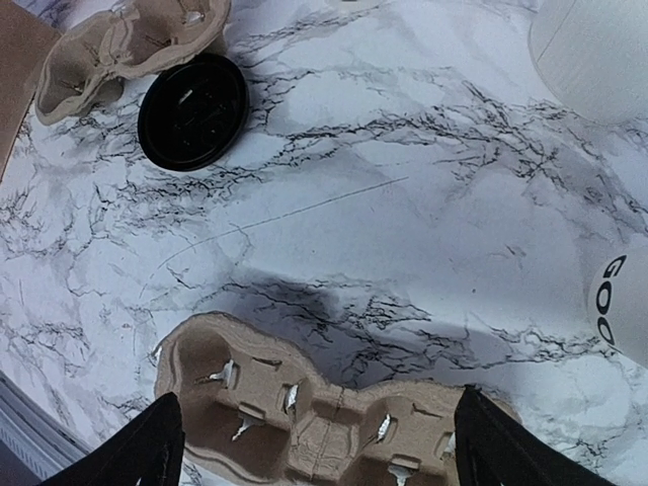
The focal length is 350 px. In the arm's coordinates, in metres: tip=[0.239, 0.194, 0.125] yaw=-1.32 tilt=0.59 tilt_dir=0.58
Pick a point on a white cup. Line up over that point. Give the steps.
White cup: at (618, 301)
Going straight down, the gripper lands at: (357, 342)
Error right in the picture ~ 0.151 m
Error up in the picture ~ 0.021 m
Picture right, in the arm's axes = (cos(yaw), sin(yaw)) = (cos(-1.32), sin(-1.32)) = (0.248, -0.969)
Picture up, in the arm's axes = (-sin(yaw), cos(yaw)) = (0.969, 0.248)
Move = error right * picture right + error up * picture up = 0.151 * (0.248, -0.969) + 0.021 * (0.969, 0.248) = (0.058, -0.141) m
Target = tip + move = (0.239, 0.194) + (0.058, -0.141) = (0.297, 0.053) m
Length of the move = sqrt(0.058**2 + (-0.141)**2) = 0.152 m
Lined up before moving (within 0.02 m)? 0.152 >= 0.02, so no
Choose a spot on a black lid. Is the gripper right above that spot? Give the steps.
Black lid: at (194, 108)
Going straight down, the gripper lands at: (357, 342)
Error right in the picture ~ -0.115 m
Error up in the picture ~ 0.166 m
Picture right, in the arm's axes = (cos(yaw), sin(yaw)) = (cos(-1.32), sin(-1.32)) = (0.248, -0.969)
Picture up, in the arm's axes = (-sin(yaw), cos(yaw)) = (0.969, 0.248)
Move = error right * picture right + error up * picture up = -0.115 * (0.248, -0.969) + 0.166 * (0.969, 0.248) = (0.132, 0.153) m
Target = tip + move = (0.239, 0.194) + (0.132, 0.153) = (0.371, 0.347) m
Length of the move = sqrt(0.132**2 + 0.153**2) = 0.202 m
Lined up (within 0.02 m)? 0.202 >= 0.02, so no
